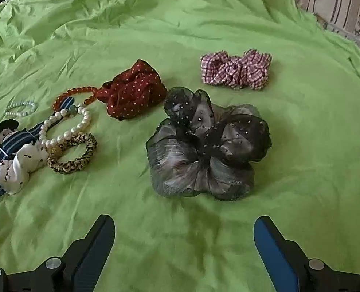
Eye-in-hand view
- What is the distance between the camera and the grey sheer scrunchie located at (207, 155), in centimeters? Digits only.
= 15.7
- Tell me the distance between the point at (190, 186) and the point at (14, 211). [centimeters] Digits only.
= 17.3
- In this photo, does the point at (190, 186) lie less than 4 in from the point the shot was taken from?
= no
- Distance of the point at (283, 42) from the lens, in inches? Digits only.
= 12.6
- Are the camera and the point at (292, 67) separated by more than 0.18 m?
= yes
